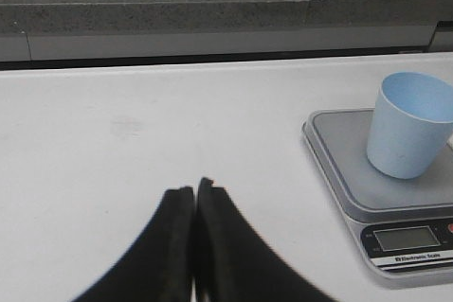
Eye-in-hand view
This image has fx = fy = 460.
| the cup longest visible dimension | 102 millimetres |
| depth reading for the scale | 424 millimetres |
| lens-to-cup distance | 451 millimetres |
